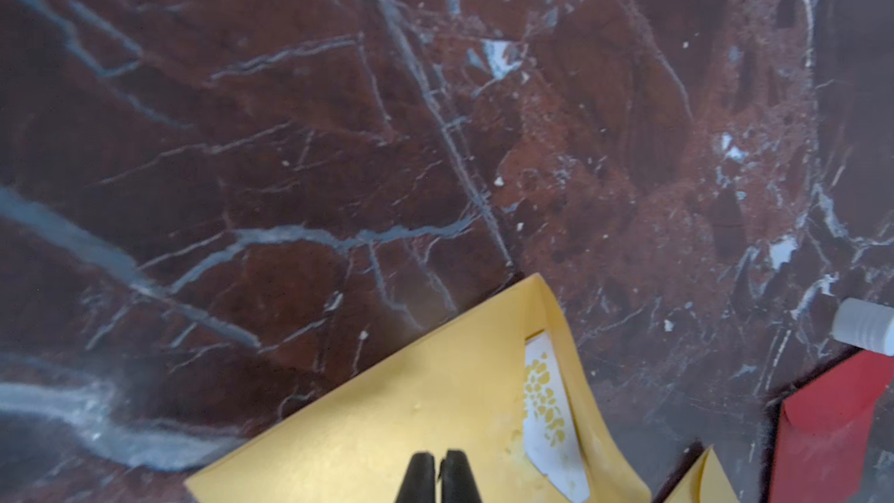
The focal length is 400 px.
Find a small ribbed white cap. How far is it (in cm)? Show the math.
Pixel: (871, 325)
Edge pixels: (864, 349), (878, 304)
Size in the image = √((878 - 864)² + (349 - 304)²) = 47 px
Actual size ≈ 2.4 cm
Distance = focal length × actual size / size in the image = 400 × 2.4 / 47 = 20.4 cm
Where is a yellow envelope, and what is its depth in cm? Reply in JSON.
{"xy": [364, 485], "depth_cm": 11.7}
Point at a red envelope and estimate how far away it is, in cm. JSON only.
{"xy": [823, 446], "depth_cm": 23.2}
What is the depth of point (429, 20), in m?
0.103
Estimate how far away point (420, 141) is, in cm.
10.8
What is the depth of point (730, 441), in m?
0.199
